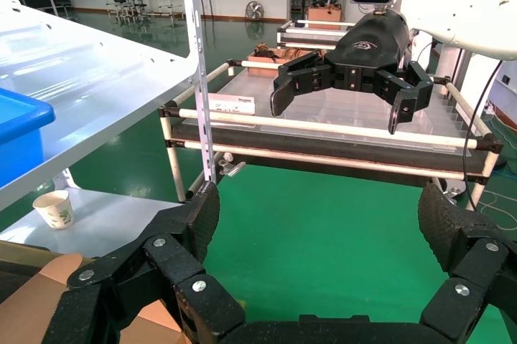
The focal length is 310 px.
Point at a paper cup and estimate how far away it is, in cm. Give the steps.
Position in the image: (54, 208)
Opposite edges: (48, 193), (59, 229)
Apparent size = √((59 − 48)² + (229 − 193)²) = 38 px
True size ≈ 9.5 cm
Depth = focal length × true size ÷ apparent size = 310 × 9.5 ÷ 38 = 77.5 cm
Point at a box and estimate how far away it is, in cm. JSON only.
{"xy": [42, 301], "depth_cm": 41.5}
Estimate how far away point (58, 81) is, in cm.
52.7
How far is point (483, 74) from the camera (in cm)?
141.9
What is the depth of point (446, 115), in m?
1.183
